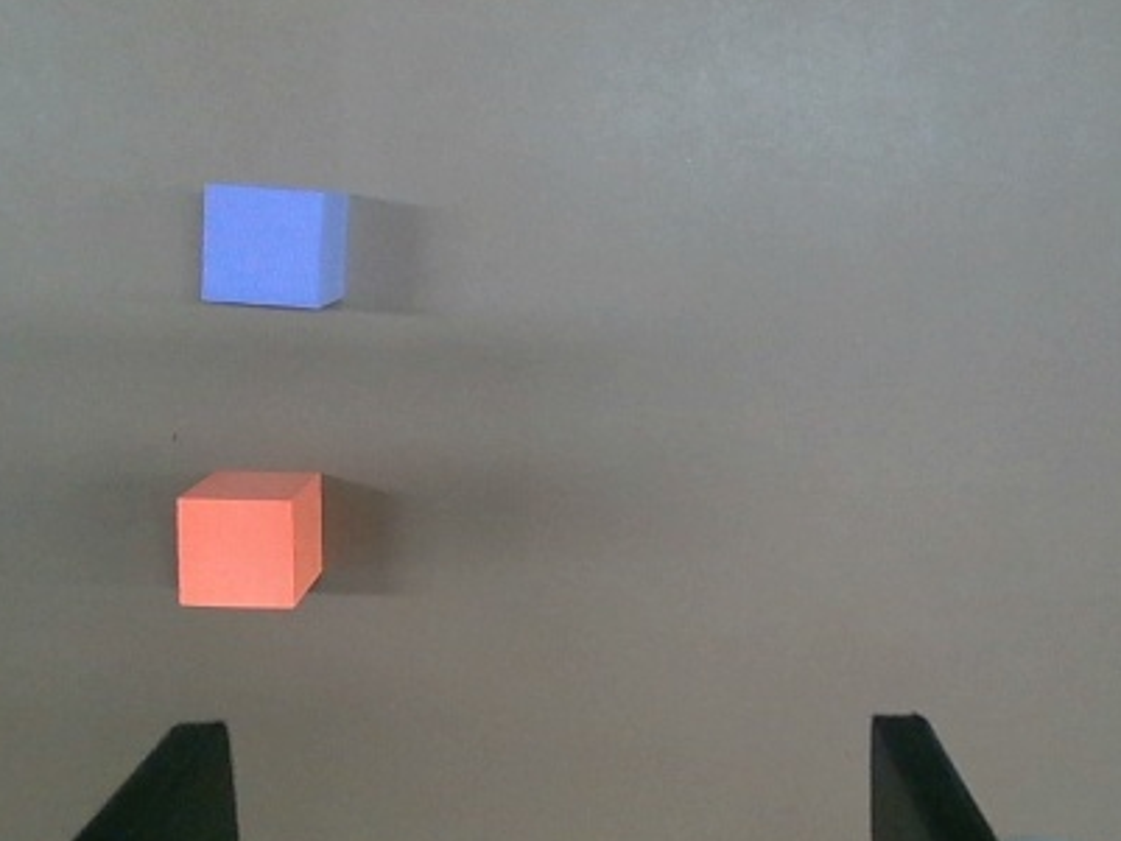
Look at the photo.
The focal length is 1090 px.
If the image were rotated by two quarter turns, would the orange block seen at (247, 526) sit on the right or left?

right

Would the test x < width / 2 evaluate to true for the orange block seen at (247, 526)?

yes

If the photo were rotated 90 degrees clockwise, which would be further left: the orange block seen at (247, 526) or the blue block seen at (272, 241)?

the orange block

